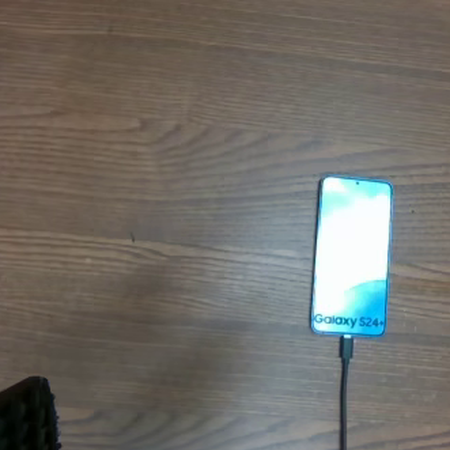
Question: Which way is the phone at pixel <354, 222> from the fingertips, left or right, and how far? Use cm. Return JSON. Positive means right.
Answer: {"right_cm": 8.6}

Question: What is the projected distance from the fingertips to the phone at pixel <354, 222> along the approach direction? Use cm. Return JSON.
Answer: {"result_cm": 34.2}

